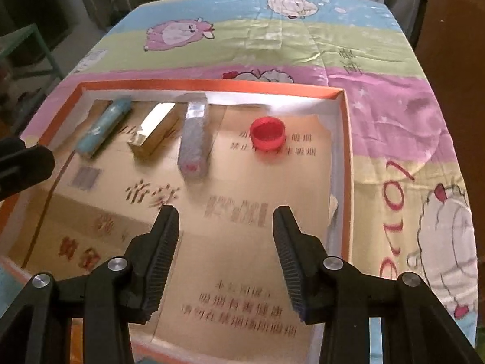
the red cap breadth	3.2 centimetres.
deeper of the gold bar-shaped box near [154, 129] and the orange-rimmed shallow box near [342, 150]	The gold bar-shaped box.
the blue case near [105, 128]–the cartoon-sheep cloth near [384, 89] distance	30.5 centimetres.
